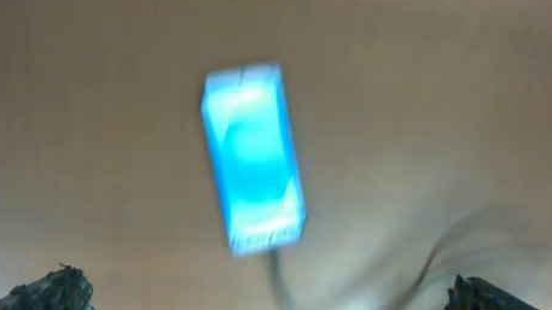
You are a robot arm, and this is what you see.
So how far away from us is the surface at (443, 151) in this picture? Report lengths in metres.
0.429
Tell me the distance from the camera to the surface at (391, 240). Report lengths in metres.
0.422
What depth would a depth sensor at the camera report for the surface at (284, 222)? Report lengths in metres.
0.390
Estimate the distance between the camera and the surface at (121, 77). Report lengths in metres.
0.356
